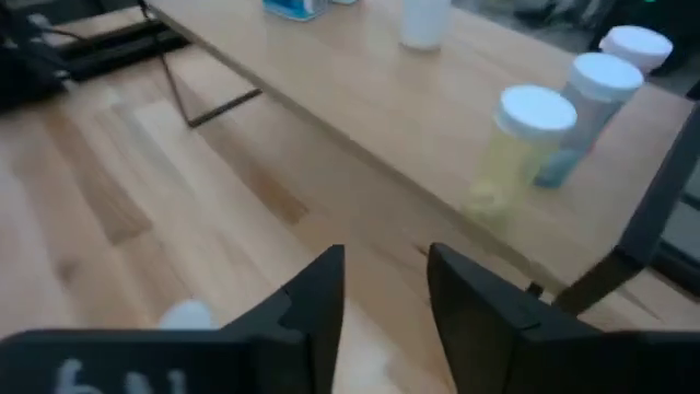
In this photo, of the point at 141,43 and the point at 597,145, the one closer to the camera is the point at 597,145.
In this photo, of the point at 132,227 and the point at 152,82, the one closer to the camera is the point at 132,227.
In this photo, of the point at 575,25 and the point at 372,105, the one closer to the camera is the point at 372,105.
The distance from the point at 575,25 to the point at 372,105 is 267.9 cm.
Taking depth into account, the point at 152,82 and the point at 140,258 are 28.7 cm apart.
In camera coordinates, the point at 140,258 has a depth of 31.4 cm.
